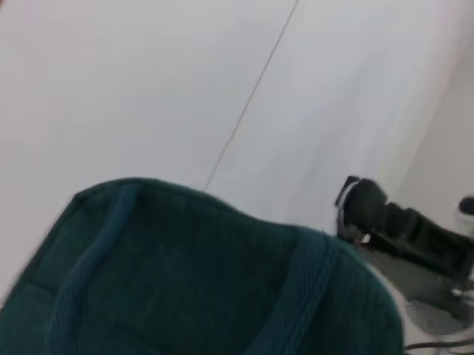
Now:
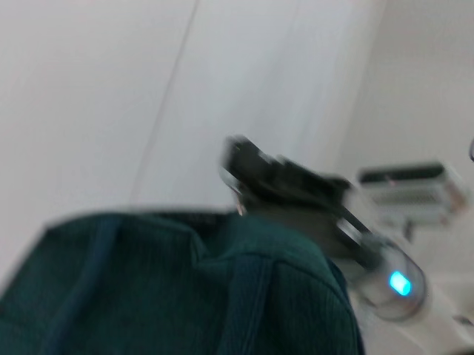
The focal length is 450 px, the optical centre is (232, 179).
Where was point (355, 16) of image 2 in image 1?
[439, 36]
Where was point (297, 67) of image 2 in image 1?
[375, 82]
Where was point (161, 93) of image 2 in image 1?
[240, 95]
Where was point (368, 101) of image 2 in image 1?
[441, 125]
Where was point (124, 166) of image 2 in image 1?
[196, 163]
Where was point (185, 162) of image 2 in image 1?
[253, 166]
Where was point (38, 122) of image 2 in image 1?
[125, 111]
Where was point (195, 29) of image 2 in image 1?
[282, 34]
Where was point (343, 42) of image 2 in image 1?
[424, 61]
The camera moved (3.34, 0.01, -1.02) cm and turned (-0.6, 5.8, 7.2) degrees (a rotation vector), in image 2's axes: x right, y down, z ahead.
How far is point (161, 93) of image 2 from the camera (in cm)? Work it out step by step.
In image 1: (240, 95)
Lens distortion: small
Corrected for the turn = (240, 95) rotated by (0.6, -5.8, -7.2) degrees = (183, 92)
Disparity in x = 183 - 161 = 22 px
Pixels from centre = 183 - 232 = -49 px
Depth = (focal length · move right - pixels from centre · move ahead) / disparity = (450 · 3.34 - (-49) · (-1.02)) / 22 = (1503 - 49.98) / 22 = 1453.02 / 22 = 66.0 cm
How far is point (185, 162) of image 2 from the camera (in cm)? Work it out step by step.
In image 1: (253, 166)
Lens distortion: small
Corrected for the turn = (253, 166) rotated by (0.6, -5.8, -7.2) degrees = (205, 162)
Disparity in x = 205 - 185 = 20 px
Pixels from centre = 205 - 232 = -27 px
Depth = (focal length · move right - pixels from centre · move ahead) / disparity = (450 · 3.34 - (-27) · (-1.02)) / 20 = (1503 - 27.54) / 20 = 1475.46 / 20 = 73.8 cm
